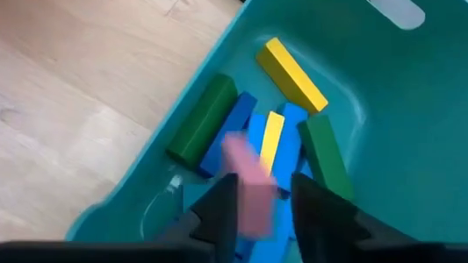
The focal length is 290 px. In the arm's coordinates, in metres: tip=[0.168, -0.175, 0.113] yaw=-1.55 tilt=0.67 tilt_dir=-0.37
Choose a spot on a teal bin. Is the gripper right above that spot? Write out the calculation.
Teal bin: pixel (411, 106)
Spot straight below the gripper: (205, 195)
Error right in the image: about 0.173 m
Error up in the image: about 0.076 m
Image right, in the arm's axes = (cos(yaw), sin(yaw)) = (cos(-1.55), sin(-1.55)) = (0.021, -1.000)
Image up, in the arm's axes = (-sin(yaw), cos(yaw)) = (1.000, 0.021)
Move = error right * image right + error up * image up = 0.173 * (0.021, -1.000) + 0.076 * (1.000, 0.021) = (0.080, -0.171) m
New position = tip + move = (0.168, -0.175) + (0.080, -0.171) = (0.248, -0.346) m
Distance to move = sqrt(0.080^2 + (-0.171)^2) = 0.189 m
Lined up (within 0.02 m)? 0.189 >= 0.02, so no
